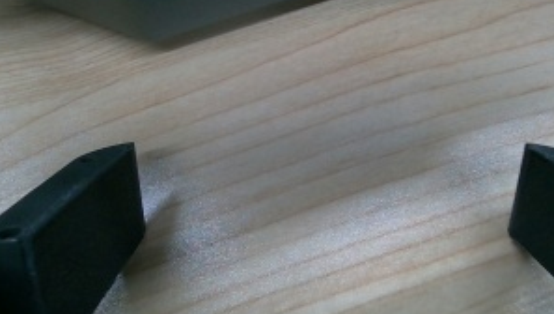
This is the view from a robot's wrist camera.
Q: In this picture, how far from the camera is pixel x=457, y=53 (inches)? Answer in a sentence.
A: It's about 6.0 inches away.
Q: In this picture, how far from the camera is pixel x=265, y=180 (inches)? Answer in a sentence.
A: It's about 5.2 inches away.
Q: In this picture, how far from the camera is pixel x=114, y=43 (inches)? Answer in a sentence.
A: It's about 6.3 inches away.
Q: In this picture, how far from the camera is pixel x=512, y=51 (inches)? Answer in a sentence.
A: It's about 6.0 inches away.
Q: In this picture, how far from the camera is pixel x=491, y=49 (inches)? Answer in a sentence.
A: It's about 6.0 inches away.
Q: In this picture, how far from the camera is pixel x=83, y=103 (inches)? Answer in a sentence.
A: It's about 5.8 inches away.
